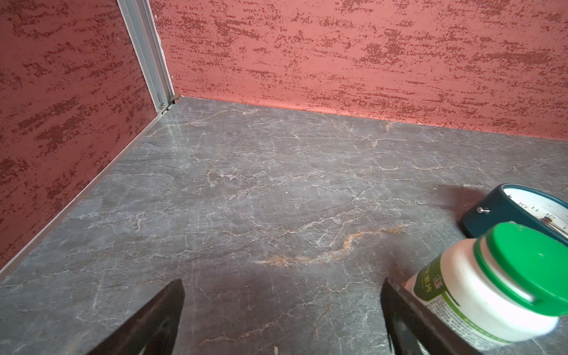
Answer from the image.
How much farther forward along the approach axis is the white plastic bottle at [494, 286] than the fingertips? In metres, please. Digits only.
0.005
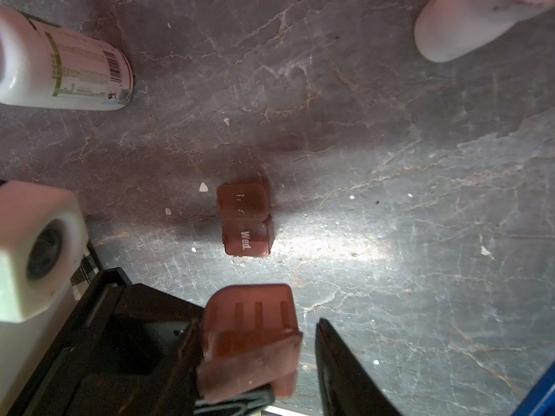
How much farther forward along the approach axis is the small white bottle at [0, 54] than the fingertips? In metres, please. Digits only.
0.081
